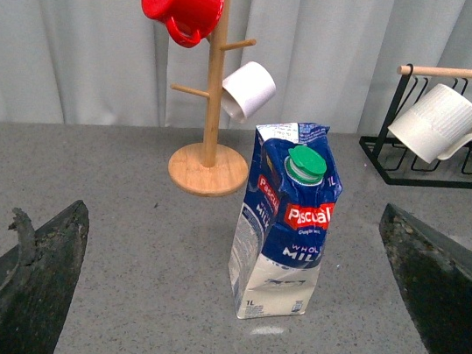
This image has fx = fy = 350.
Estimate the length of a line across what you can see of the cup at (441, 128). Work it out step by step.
Physical size ≈ 10.1 cm
Edge pixels: (418, 100), (458, 149)
Apparent size = √((458 - 418)² + (149 - 100)²) = 63 px
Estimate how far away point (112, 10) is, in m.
0.56
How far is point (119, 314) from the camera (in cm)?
36.3
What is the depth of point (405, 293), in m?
0.09
